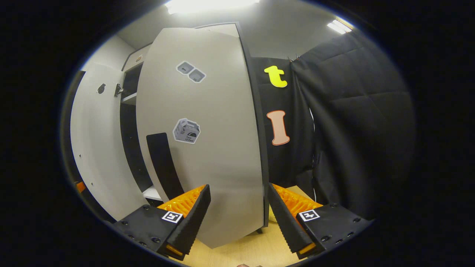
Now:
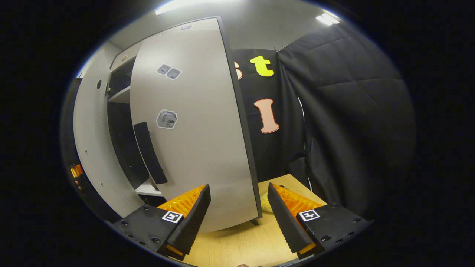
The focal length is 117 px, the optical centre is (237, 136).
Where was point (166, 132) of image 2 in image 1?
[188, 146]
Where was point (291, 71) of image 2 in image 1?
[304, 82]
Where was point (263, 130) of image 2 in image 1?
[274, 142]
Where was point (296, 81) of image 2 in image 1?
[308, 92]
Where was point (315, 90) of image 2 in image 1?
[328, 103]
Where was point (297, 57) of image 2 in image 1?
[310, 68]
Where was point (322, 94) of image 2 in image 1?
[334, 108]
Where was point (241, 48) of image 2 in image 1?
[256, 56]
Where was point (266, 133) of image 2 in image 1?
[276, 145]
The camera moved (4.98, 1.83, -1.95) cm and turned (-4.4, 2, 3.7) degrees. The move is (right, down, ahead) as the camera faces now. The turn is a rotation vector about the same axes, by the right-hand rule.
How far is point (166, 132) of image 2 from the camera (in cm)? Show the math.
Same point in image 1: (188, 146)
Lens distortion: too large to triangulate
Depth ~ 18.7 cm
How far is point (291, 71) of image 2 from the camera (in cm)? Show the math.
Same point in image 1: (304, 82)
Lens distortion: too large to triangulate
Depth ~ 83.6 cm
